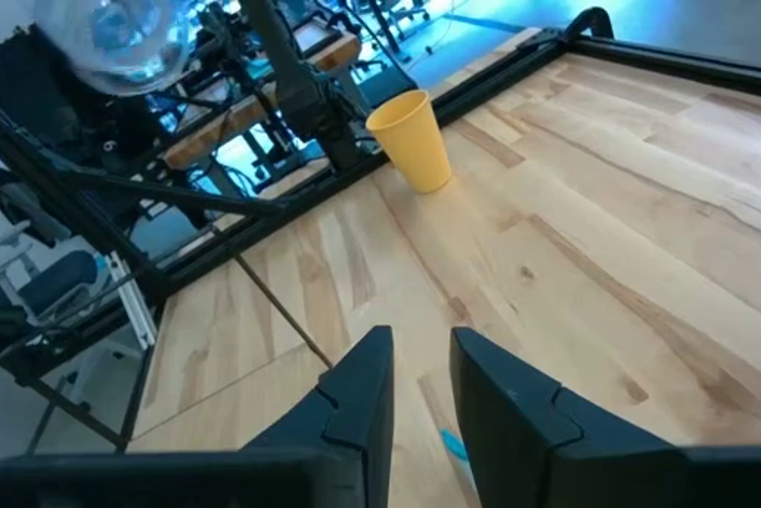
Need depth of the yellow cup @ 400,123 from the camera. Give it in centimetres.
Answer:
The yellow cup @ 400,123 is at a depth of 54.6 centimetres.
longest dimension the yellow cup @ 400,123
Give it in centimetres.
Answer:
The span of the yellow cup @ 400,123 along its longest direction is 12.4 centimetres.
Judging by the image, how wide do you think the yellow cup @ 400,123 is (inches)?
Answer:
The real-world width of the yellow cup @ 400,123 is close to 2.6 inches.
